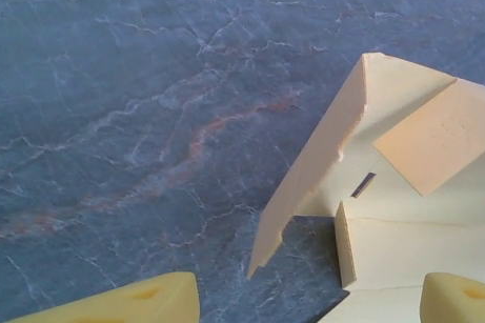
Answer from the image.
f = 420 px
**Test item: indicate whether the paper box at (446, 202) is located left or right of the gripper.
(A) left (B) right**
B

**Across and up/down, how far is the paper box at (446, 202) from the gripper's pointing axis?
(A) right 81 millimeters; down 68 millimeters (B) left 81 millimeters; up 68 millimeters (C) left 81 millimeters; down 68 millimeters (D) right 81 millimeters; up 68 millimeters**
A

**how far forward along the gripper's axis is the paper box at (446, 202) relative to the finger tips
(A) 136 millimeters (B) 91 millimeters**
A

